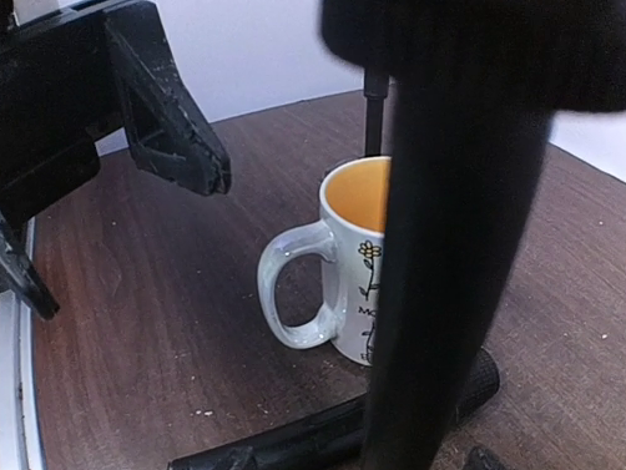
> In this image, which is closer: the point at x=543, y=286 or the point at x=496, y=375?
the point at x=496, y=375
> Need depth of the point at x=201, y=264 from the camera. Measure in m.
0.38 meters
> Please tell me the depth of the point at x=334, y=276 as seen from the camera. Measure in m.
0.25 meters
